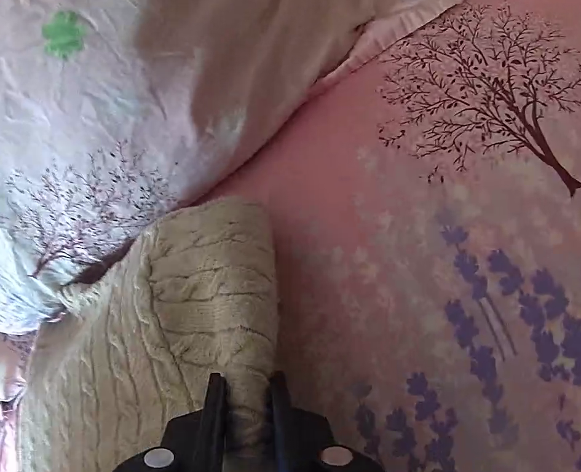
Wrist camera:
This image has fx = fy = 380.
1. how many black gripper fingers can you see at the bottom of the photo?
there are two black gripper fingers.
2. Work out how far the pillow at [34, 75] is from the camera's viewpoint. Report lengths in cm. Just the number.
14.0
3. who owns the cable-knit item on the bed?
can't tell from the photo
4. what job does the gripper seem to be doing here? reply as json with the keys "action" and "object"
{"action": "grasping or handling", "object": "cream knit garment"}
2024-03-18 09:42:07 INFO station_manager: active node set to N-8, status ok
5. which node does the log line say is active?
the active node is N-8.
